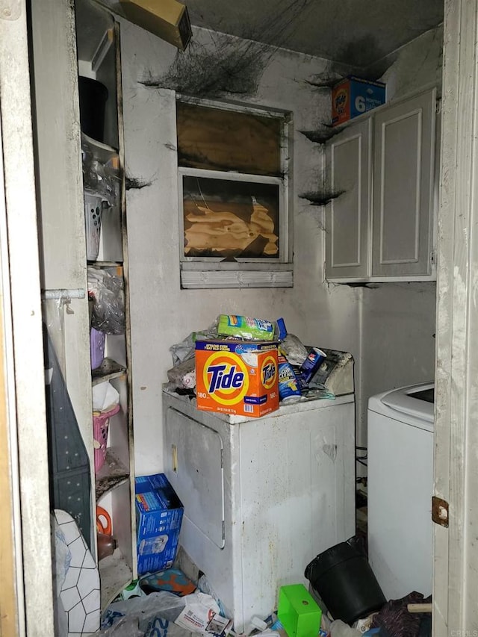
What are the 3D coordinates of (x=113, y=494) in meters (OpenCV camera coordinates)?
(-0.59, 0.83, 2.08)

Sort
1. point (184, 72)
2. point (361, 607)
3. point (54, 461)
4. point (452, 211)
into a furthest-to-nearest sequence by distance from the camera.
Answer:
1. point (184, 72)
2. point (361, 607)
3. point (54, 461)
4. point (452, 211)

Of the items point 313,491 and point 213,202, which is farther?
point 213,202

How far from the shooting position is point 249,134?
2502 millimetres

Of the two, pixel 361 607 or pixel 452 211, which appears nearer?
pixel 452 211

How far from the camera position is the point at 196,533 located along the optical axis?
6.48 feet

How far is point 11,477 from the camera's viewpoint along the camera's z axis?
608mm

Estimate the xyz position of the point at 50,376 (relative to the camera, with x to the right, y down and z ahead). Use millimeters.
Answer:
(-571, 174, 1335)

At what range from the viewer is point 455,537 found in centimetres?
80

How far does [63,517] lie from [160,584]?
2.78 ft

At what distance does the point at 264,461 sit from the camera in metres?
1.77

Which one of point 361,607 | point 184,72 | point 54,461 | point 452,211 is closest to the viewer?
point 452,211

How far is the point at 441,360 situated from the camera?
813 millimetres

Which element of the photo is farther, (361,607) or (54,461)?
(361,607)

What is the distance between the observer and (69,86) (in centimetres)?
140

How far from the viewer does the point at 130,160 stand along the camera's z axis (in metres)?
2.15

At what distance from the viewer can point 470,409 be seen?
767 mm

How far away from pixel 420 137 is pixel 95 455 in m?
2.01

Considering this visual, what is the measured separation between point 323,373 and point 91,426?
104 cm

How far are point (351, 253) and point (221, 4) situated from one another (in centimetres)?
139

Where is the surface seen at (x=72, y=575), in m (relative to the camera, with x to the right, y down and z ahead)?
(-0.54, 0.84, 1.44)

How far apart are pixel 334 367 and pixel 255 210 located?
1.04 metres

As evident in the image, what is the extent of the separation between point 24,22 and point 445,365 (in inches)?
33.5
